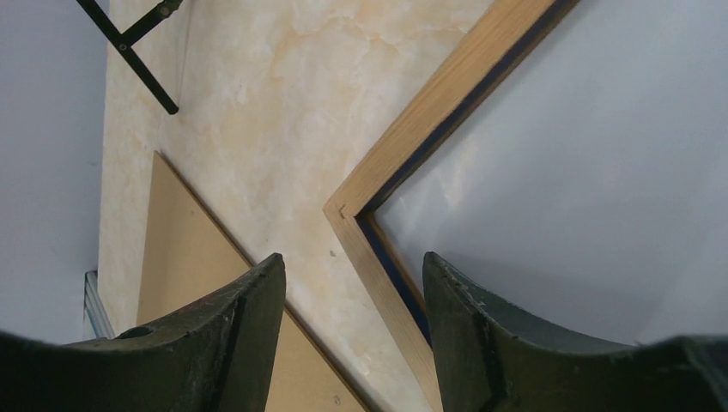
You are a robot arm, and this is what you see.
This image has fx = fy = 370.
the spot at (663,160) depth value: 0.103 m.
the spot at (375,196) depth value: 0.156 m.
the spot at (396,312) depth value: 0.151 m.
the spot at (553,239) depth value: 0.125 m.
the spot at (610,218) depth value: 0.113 m.
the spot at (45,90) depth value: 0.478 m.
